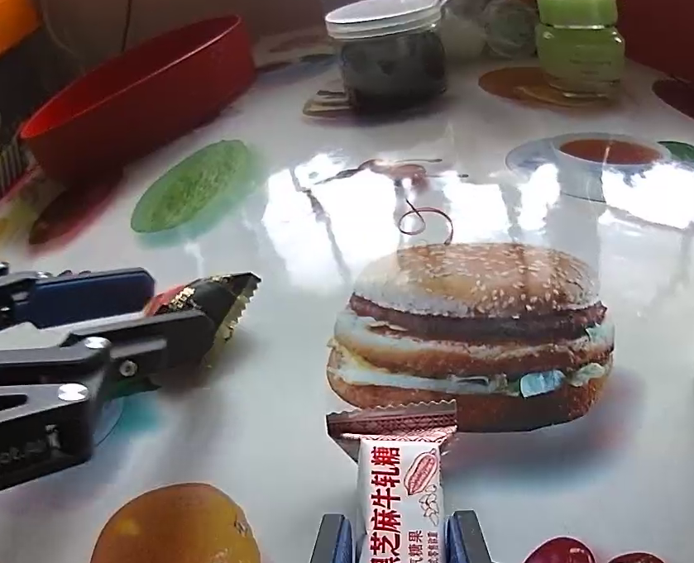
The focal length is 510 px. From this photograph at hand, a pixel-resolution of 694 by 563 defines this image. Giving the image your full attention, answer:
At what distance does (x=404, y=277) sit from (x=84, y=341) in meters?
0.114

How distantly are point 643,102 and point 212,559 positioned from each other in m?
0.318

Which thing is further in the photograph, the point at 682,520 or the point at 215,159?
the point at 215,159

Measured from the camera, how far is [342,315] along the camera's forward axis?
0.184 m

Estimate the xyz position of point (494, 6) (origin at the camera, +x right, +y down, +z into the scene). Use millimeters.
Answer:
(97, -205, 320)

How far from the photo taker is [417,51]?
286 mm

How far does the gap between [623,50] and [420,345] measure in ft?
0.786

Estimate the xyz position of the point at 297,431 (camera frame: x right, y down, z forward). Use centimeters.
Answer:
(-1.6, 4.6, 15.3)

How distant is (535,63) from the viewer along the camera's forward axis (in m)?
0.323

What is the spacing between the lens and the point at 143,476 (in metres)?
0.155

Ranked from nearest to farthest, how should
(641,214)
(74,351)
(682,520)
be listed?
(682,520) → (74,351) → (641,214)

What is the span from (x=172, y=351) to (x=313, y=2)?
0.491 metres

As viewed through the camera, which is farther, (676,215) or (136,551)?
(676,215)

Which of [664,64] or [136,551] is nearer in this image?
[136,551]

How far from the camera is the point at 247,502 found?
0.457 ft

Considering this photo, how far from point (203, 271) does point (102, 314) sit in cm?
5.2

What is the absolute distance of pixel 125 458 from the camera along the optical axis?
0.163m

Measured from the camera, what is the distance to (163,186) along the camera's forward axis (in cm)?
30.7

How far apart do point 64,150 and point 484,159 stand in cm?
30.6

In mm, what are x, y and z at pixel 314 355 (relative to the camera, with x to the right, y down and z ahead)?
(-11, 25, 174)

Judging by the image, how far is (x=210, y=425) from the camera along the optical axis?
16.4cm

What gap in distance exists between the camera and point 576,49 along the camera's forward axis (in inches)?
10.35

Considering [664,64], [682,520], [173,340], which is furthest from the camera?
[664,64]
